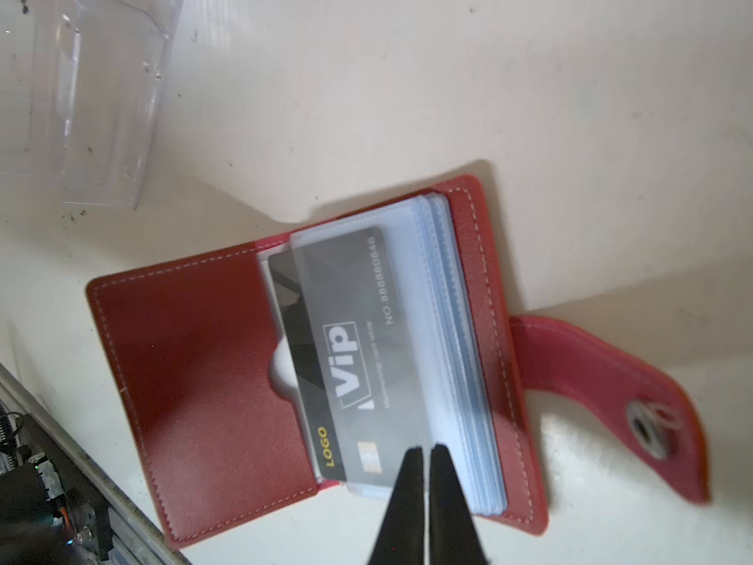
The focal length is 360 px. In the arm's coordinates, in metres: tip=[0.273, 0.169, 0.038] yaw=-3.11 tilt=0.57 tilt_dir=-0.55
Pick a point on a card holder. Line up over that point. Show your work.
Card holder: at (187, 385)
Spot straight below the gripper: (452, 429)
Gap right in the picture ≈ -0.108 m
Gap up in the picture ≈ -0.005 m, after correcting for the viewing angle (in raw pixels, the point is above the landing spot)
Picture right, in the arm's axes = (cos(yaw), sin(yaw)) = (cos(-3.11), sin(-3.11)) = (-1.000, -0.032)
Picture up, in the arm's axes = (-sin(yaw), cos(yaw)) = (0.032, -1.000)
Move = gap right × picture right + gap up × picture up = -0.108 × (-1.000, -0.032) + (-0.005) × (0.032, -1.000) = (0.108, 0.008) m
Goal = tip + move = (0.273, 0.169) + (0.108, 0.008) = (0.381, 0.177) m
Distance to move = √(0.108² + 0.008²) = 0.108 m
Already lined up (within 0.02 m)? 0.108 ≥ 0.02, so no
